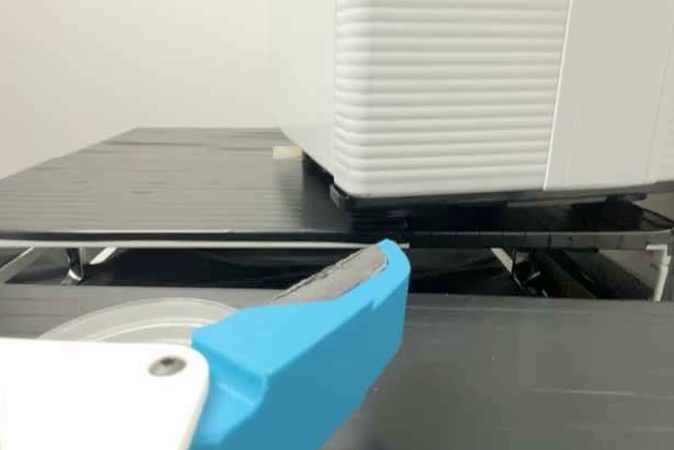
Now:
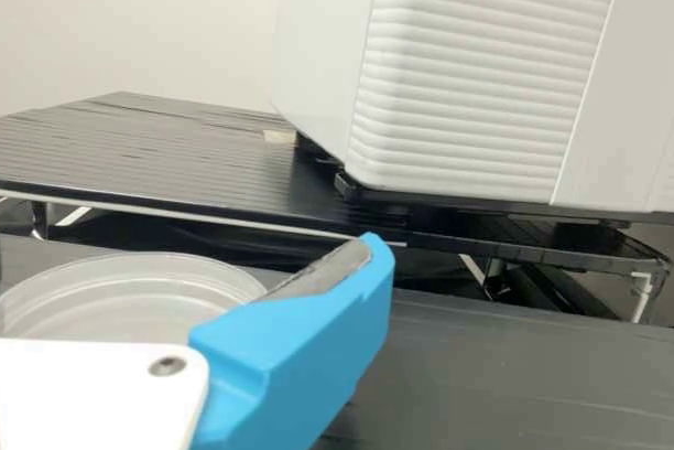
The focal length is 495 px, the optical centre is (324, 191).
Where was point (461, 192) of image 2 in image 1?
[451, 190]
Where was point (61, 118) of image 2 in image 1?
[80, 163]
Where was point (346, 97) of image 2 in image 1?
[329, 112]
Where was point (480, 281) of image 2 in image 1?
[509, 269]
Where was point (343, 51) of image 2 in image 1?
[322, 67]
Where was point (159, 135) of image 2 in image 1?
[172, 166]
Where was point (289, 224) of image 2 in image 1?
[298, 239]
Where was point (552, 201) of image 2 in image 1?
[545, 186]
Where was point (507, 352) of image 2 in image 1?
[498, 345]
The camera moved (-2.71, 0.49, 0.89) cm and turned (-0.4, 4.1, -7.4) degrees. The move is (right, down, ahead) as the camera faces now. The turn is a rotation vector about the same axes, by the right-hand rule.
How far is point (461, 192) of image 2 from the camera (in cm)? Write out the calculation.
Same point in image 1: (451, 190)
Lens distortion: small
Corrected for the turn = (451, 190) rotated by (0.4, -4.1, 7.4) degrees = (413, 200)
Disparity in x = 413 - 461 = -48 px
Pixels from centre = 413 - 324 = 89 px
Depth = (focal length * move right - pixels from centre * move ahead) / disparity = (495 * (-2.71) - 89 * 0.89) / (-48) = (-1341.45 - 79.21) / (-48) = -1420.66 / (-48) = 29.6 cm
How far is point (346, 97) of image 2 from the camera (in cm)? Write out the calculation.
Same point in image 1: (329, 112)
Lens distortion: small
Corrected for the turn = (329, 112) rotated by (0.4, -4.1, 7.4) degrees = (304, 107)
Disparity in x = 304 - 346 = -42 px
Pixels from centre = 304 - 324 = -20 px
Depth = (focal length * move right - pixels from centre * move ahead) / disparity = (495 * (-2.71) - (-20) * 0.89) / (-42) = (-1341.45 - (-17.8)) / (-42) = -1323.65 / (-42) = 31.5 cm
